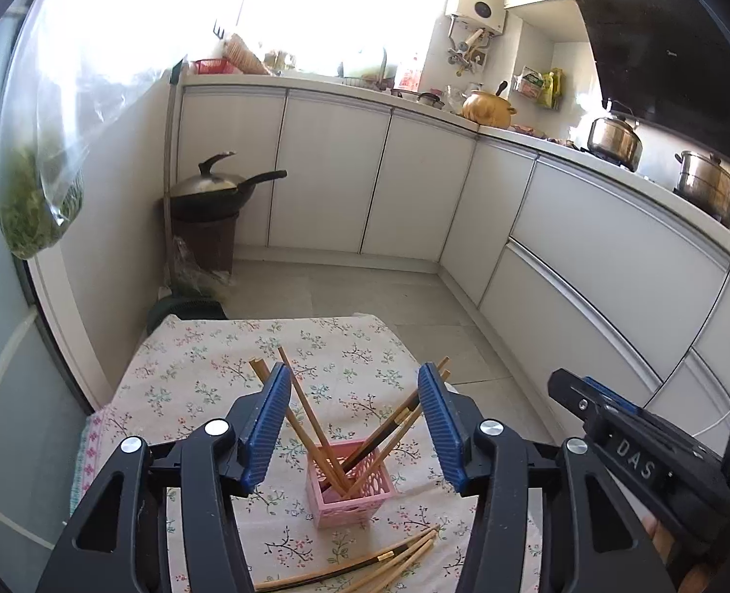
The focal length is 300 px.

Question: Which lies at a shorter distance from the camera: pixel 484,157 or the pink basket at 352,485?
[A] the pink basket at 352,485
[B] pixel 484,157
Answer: [A] the pink basket at 352,485

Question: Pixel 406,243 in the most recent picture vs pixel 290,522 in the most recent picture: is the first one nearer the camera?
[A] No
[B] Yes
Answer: [A] No

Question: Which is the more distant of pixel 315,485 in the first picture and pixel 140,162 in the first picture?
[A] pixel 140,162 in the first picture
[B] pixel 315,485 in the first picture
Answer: [A] pixel 140,162 in the first picture

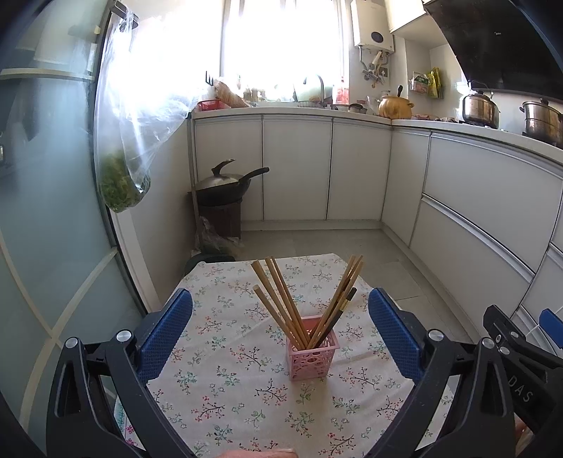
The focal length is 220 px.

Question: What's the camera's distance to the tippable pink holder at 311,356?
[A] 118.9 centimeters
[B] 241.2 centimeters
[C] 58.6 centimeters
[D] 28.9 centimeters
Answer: [D] 28.9 centimeters

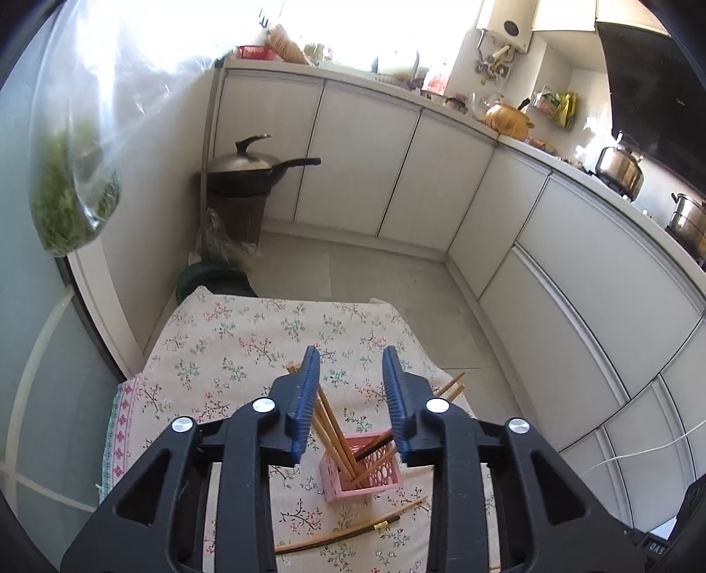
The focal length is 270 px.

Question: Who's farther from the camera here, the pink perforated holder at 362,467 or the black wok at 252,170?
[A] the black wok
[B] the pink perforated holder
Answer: [A] the black wok

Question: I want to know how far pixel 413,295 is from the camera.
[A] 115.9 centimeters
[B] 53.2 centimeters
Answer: [A] 115.9 centimeters

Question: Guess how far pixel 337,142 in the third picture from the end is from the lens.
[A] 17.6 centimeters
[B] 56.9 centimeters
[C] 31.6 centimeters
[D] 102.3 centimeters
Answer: [D] 102.3 centimeters

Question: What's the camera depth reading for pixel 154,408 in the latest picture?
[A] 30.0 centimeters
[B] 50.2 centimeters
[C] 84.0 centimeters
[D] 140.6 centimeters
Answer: [A] 30.0 centimeters

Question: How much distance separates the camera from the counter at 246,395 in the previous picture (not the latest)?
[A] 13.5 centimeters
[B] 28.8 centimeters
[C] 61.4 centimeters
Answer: [B] 28.8 centimeters

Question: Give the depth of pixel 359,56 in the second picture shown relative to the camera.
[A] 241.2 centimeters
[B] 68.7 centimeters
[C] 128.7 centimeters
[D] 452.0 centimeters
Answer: [C] 128.7 centimeters

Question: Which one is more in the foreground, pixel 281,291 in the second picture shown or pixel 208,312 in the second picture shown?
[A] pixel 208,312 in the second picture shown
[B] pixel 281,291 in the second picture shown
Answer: [B] pixel 281,291 in the second picture shown

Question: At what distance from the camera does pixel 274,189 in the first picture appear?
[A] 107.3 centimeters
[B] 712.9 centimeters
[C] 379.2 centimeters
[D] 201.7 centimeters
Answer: [A] 107.3 centimeters

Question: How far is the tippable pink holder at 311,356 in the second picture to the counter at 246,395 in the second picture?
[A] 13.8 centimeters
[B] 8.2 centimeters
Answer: [A] 13.8 centimeters

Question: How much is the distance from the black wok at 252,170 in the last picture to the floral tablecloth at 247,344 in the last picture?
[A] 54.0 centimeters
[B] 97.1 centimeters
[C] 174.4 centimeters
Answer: [A] 54.0 centimeters

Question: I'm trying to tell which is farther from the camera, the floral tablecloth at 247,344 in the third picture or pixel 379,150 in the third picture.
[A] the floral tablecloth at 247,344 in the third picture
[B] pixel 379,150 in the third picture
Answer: [B] pixel 379,150 in the third picture

